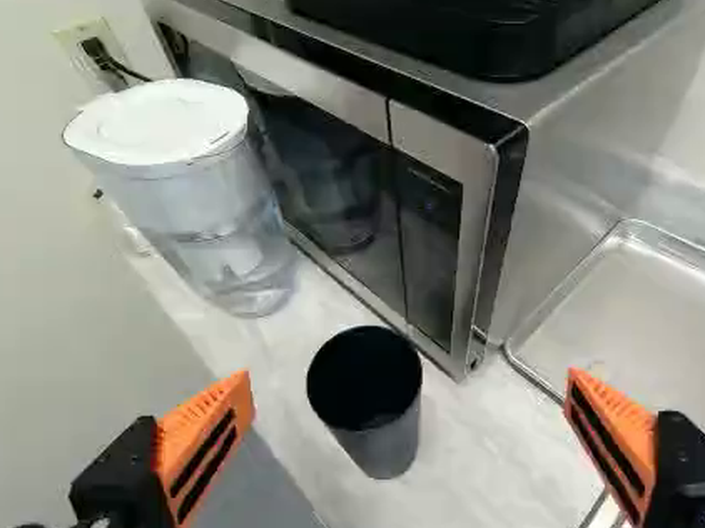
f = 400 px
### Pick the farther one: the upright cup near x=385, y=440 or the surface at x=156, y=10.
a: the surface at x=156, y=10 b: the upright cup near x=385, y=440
a

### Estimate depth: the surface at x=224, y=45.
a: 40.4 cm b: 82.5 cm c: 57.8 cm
a

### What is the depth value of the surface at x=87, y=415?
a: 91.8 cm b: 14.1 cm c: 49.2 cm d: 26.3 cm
a

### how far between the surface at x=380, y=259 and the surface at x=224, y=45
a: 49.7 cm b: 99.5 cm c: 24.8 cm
c

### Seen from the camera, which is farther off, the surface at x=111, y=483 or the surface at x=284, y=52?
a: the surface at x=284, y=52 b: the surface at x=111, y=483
a

